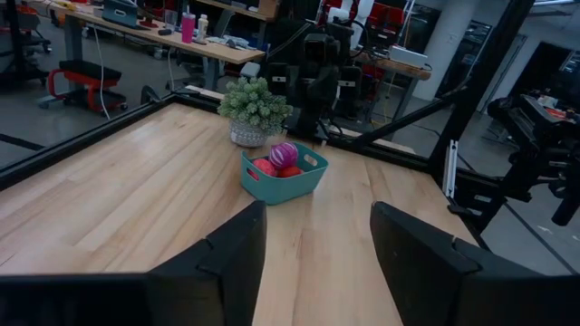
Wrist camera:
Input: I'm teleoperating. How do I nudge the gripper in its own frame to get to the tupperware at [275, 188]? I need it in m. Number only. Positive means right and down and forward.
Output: [-0.039, 0.142, 0.339]
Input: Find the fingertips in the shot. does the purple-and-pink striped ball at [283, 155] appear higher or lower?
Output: Higher.
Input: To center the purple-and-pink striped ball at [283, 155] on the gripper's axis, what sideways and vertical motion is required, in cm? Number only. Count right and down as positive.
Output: [-2.7, 10.4]
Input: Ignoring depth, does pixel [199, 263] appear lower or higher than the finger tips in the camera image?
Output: Lower.
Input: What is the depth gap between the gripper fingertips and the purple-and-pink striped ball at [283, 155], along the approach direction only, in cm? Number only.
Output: 39.7
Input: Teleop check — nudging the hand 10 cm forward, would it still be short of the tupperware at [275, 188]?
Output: Yep.
